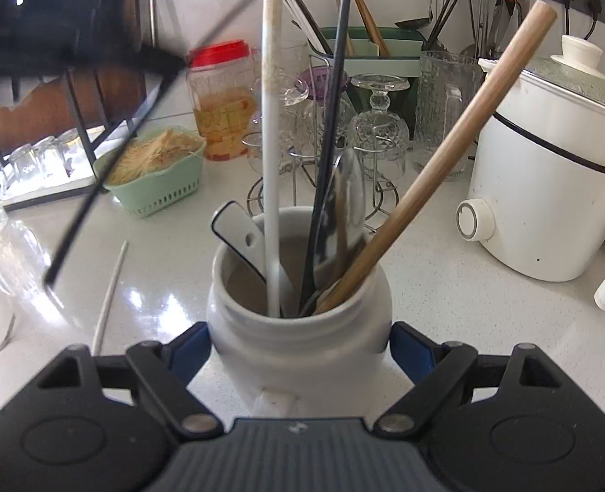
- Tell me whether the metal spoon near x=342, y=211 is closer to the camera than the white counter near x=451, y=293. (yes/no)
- Yes
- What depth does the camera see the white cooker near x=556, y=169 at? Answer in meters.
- Maybe 0.195 m.
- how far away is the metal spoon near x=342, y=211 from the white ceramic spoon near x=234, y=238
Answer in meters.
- Just about 0.042 m.
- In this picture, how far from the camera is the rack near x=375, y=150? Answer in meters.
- 0.348 m or so.
